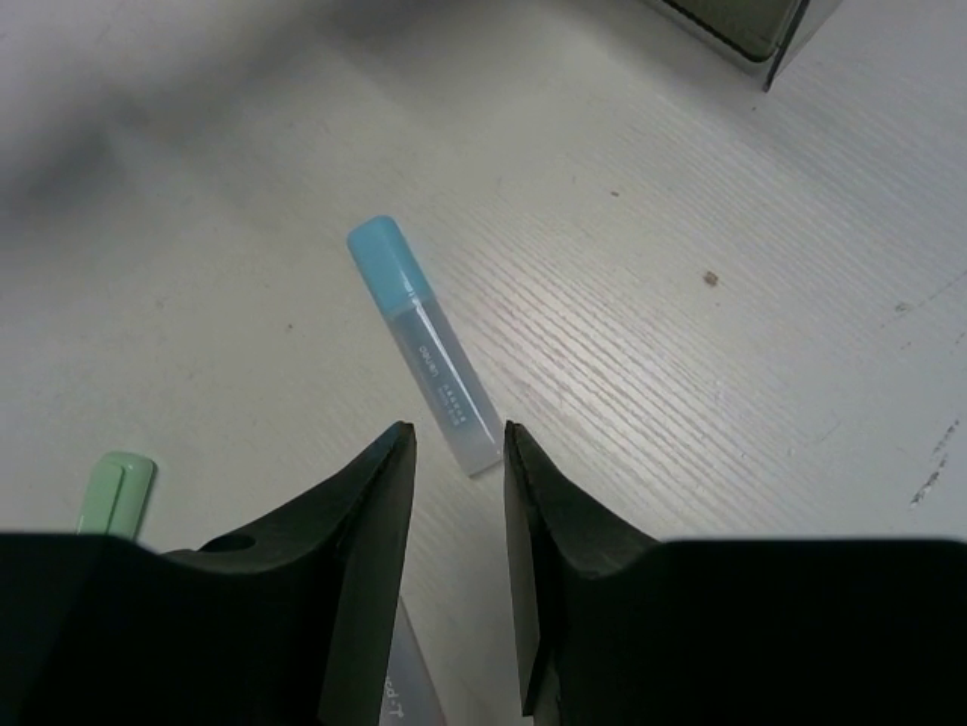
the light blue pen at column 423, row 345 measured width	2.4 cm
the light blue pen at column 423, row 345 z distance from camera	25.3 cm
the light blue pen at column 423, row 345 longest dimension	11.8 cm
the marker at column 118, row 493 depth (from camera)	25.9 cm
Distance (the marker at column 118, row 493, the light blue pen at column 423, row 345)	15.1 cm
